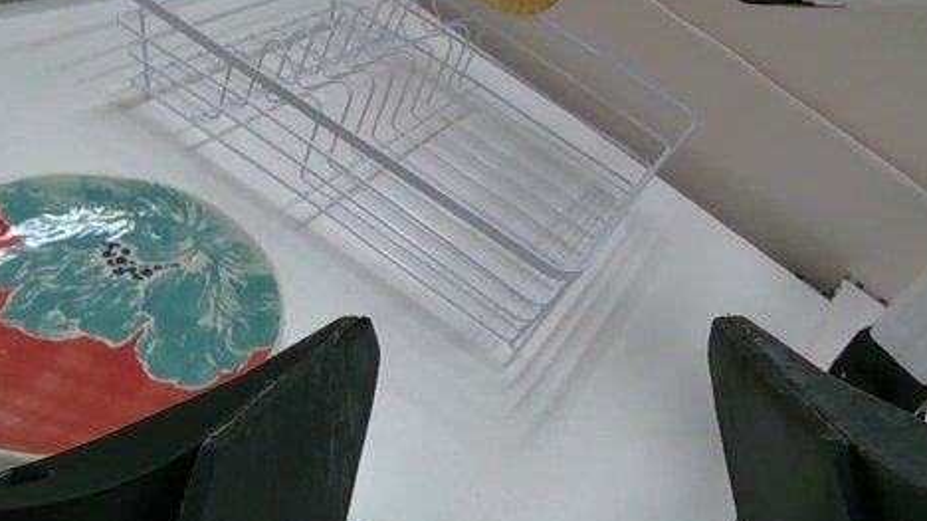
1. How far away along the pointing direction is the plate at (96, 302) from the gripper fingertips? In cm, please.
Roughly 18.6 cm.
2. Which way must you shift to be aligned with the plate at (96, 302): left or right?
Left, as far as I can tell.
